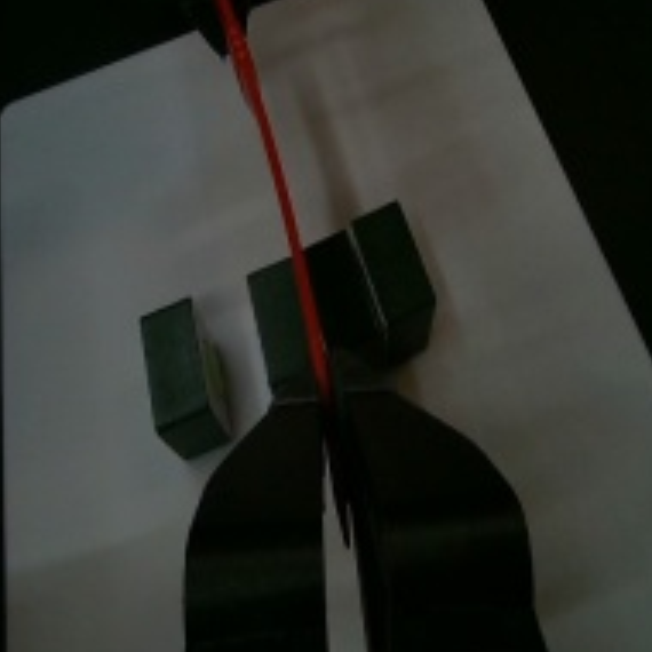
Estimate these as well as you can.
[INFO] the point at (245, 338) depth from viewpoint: 8.2 inches
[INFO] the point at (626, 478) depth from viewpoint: 7.0 inches
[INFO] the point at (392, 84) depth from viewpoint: 9.5 inches
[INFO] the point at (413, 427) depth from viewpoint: 3.8 inches
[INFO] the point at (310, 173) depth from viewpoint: 9.1 inches
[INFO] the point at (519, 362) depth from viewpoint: 7.6 inches
